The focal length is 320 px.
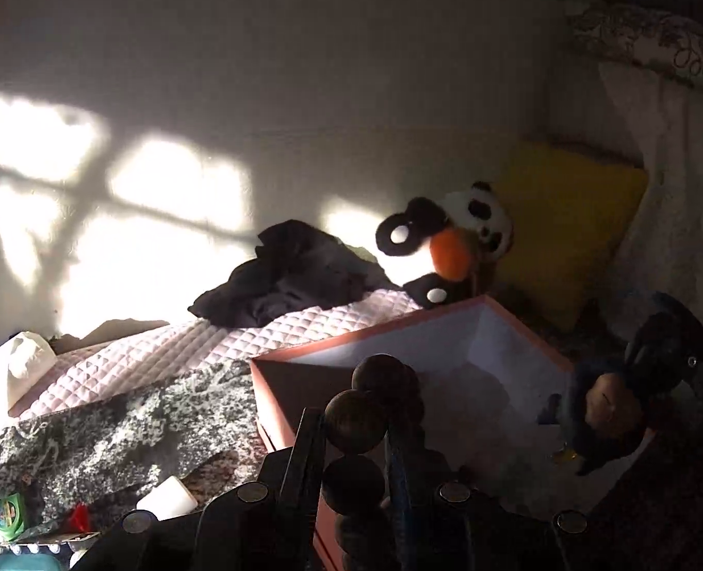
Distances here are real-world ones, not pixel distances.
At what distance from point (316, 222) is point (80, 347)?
21.77 inches

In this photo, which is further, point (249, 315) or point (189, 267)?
point (189, 267)

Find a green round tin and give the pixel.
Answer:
[10, 515]

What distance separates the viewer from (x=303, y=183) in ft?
2.270

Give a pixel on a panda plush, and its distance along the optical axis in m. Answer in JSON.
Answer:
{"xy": [441, 246], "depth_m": 0.636}

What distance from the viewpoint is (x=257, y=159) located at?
24.92 inches

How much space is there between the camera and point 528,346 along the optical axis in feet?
1.442

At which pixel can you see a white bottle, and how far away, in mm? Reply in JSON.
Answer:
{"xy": [168, 496], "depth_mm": 308}

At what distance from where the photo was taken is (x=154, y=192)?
0.578 metres

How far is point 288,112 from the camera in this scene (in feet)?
2.019

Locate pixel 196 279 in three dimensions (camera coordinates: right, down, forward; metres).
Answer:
(-0.300, -0.015, 0.685)

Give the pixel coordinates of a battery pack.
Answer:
(57,541)

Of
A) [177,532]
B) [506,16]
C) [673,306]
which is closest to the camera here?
[177,532]

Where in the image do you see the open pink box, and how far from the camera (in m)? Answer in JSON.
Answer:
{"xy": [410, 329], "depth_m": 0.452}

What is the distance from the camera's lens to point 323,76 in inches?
23.79

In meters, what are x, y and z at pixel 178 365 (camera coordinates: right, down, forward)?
(-0.269, 0.119, 0.529)

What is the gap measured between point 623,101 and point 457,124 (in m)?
0.376

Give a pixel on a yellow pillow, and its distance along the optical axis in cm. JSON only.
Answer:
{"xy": [571, 231], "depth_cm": 63.9}

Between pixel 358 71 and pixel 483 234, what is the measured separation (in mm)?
391

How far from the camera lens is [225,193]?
25.10 inches

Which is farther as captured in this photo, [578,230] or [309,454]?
[578,230]

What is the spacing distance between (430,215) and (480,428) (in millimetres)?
376

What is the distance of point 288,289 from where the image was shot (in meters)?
0.656
